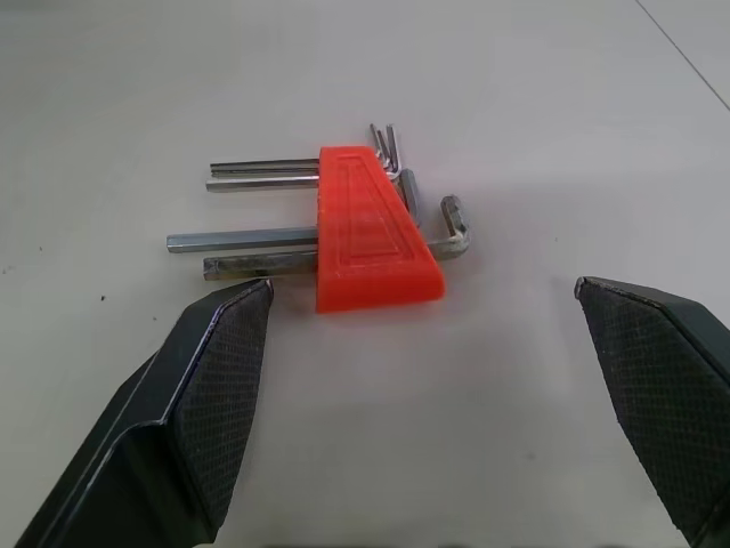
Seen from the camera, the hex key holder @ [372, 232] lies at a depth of 0.11 m.
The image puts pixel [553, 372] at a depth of 0.10 m.
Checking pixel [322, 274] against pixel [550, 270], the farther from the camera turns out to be pixel [550, 270].
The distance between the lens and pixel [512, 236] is 0.12 m.
